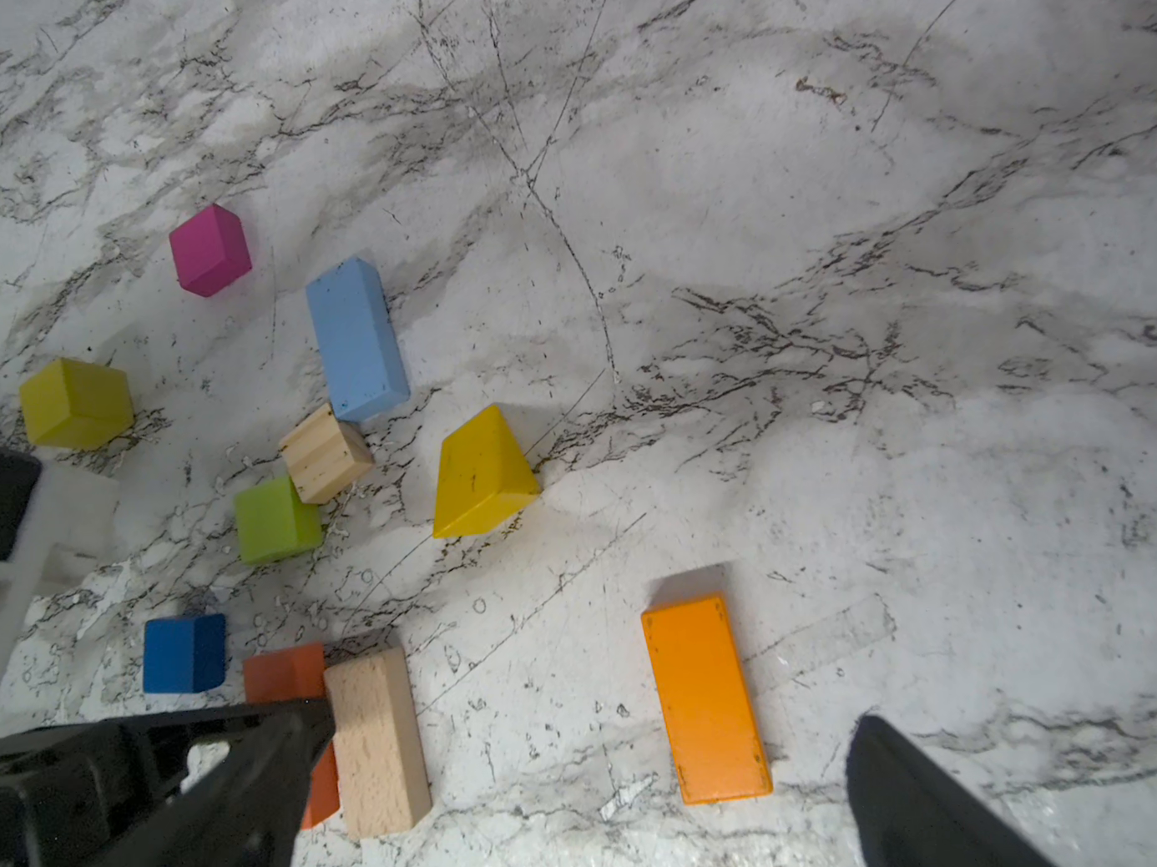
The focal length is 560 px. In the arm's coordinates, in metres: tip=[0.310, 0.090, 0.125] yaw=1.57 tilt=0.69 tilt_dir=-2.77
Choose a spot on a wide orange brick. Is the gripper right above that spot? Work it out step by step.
Wide orange brick: at (708, 699)
Going straight down, the gripper lands at: (659, 642)
Error right in the image ~ 0.015 m
Error up in the image ~ -0.016 m
Image right, in the arm's axes = (cos(yaw), sin(yaw)) = (cos(1.57), sin(1.57)) = (0.001, 1.000)
Image up, in the arm's axes = (-sin(yaw), cos(yaw)) = (-1.000, 0.001)
Move = error right * image right + error up * image up = 0.015 * (0.001, 1.000) + (-0.016) * (-1.000, 0.001) = (0.016, 0.015) m
Target = tip + move = (0.310, 0.090) + (0.016, 0.015) = (0.326, 0.105) m
Length of the move = sqrt(0.016**2 + 0.015**2) = 0.022 m
Lined up (within 0.02 m)? 0.022 >= 0.02, so no
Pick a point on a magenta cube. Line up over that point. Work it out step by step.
Magenta cube: at (209, 249)
Going straight down, the gripper lands at: (659, 642)
Error right in the image ~ -0.207 m
Error up in the image ~ 0.160 m
Image right, in the arm's axes = (cos(yaw), sin(yaw)) = (cos(1.57), sin(1.57)) = (0.001, 1.000)
Image up, in the arm's axes = (-sin(yaw), cos(yaw)) = (-1.000, 0.001)
Move = error right * image right + error up * image up = -0.207 * (0.001, 1.000) + 0.160 * (-1.000, 0.001) = (-0.160, -0.207) m
Target = tip + move = (0.310, 0.090) + (-0.160, -0.207) = (0.150, -0.117) m
Length of the move = sqrt((-0.160)**2 + (-0.207)**2) = 0.262 m
Lined up before the move (within 0.02 m)? 0.262 >= 0.02, so no
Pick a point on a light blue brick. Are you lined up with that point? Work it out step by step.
Light blue brick: at (357, 340)
Going straight down, the gripper lands at: (659, 642)
Error right in the image ~ -0.123 m
Error up in the image ~ 0.110 m
Image right, in the arm's axes = (cos(yaw), sin(yaw)) = (cos(1.57), sin(1.57)) = (0.001, 1.000)
Image up, in the arm's axes = (-sin(yaw), cos(yaw)) = (-1.000, 0.001)
Move = error right * image right + error up * image up = -0.123 * (0.001, 1.000) + 0.110 * (-1.000, 0.001) = (-0.110, -0.123) m
Target = tip + move = (0.310, 0.090) + (-0.110, -0.123) = (0.200, -0.033) m
Length of the move = sqrt((-0.110)**2 + (-0.123)**2) = 0.165 m
Lined up (within 0.02 m)? 0.165 >= 0.02, so no
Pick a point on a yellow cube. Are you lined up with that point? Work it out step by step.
Yellow cube: at (75, 403)
Going straight down, the gripper lands at: (659, 642)
Error right in the image ~ -0.269 m
Error up in the image ~ 0.092 m
Image right, in the arm's axes = (cos(yaw), sin(yaw)) = (cos(1.57), sin(1.57)) = (0.001, 1.000)
Image up, in the arm's axes = (-sin(yaw), cos(yaw)) = (-1.000, 0.001)
Move = error right * image right + error up * image up = -0.269 * (0.001, 1.000) + 0.092 * (-1.000, 0.001) = (-0.092, -0.269) m
Target = tip + move = (0.310, 0.090) + (-0.092, -0.269) = (0.218, -0.179) m
Length of the move = sqrt((-0.092)**2 + (-0.269)**2) = 0.284 m
Lined up (within 0.02 m)? 0.284 >= 0.02, so no
